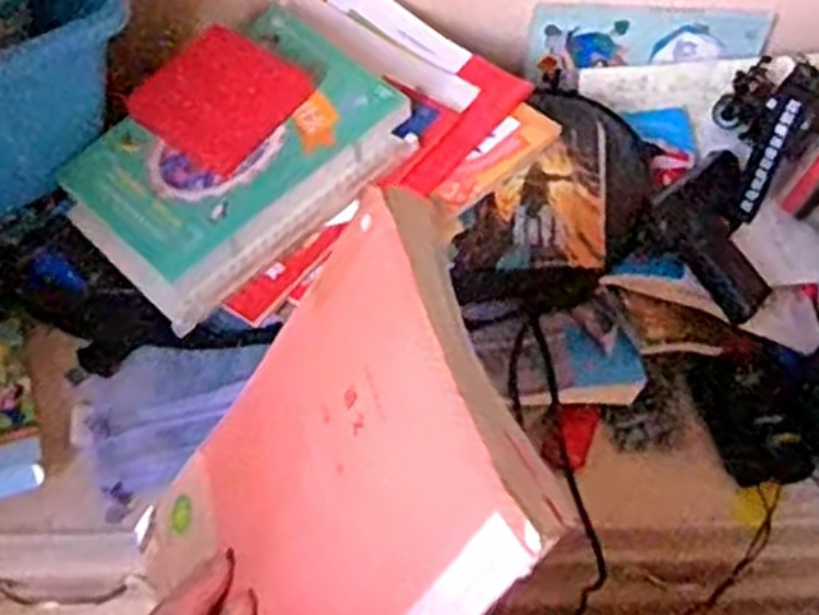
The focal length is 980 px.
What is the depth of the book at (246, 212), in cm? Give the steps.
Opposite edges: (109, 263), (360, 64)
Real size ~ 22.9 cm
Size in the image = sqrt((360 - 109)**2 + (263 - 64)**2) = 320 px
Distance = focal length * real size / size in the image = 980 * 22.9 / 320 = 70.1 cm
